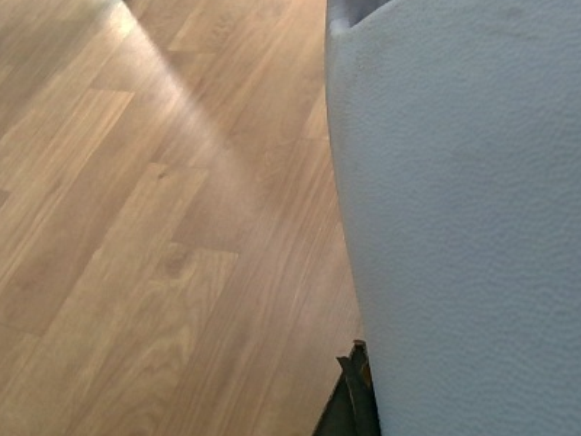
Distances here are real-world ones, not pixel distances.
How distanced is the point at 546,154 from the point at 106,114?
1089mm

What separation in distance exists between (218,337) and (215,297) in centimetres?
6.0

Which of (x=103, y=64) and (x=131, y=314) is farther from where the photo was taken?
(x=103, y=64)

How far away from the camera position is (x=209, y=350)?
2.311 ft

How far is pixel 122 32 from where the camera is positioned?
1227 millimetres

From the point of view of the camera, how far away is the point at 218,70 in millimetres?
1050

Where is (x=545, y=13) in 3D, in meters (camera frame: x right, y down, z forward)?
(0.028, -0.022, 0.062)

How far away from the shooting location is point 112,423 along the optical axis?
69.2 cm

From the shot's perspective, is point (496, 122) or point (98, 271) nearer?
point (496, 122)

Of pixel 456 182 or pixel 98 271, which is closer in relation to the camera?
pixel 456 182

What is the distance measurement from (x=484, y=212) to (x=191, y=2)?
1257 millimetres

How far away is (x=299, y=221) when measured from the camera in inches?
30.68

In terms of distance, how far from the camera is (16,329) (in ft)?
2.753

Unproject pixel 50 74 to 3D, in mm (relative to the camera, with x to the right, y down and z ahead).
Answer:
(-484, -288, 1215)

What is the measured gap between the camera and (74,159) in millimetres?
1025

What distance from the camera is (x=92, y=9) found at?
1.326 metres

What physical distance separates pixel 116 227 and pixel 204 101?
0.882 feet
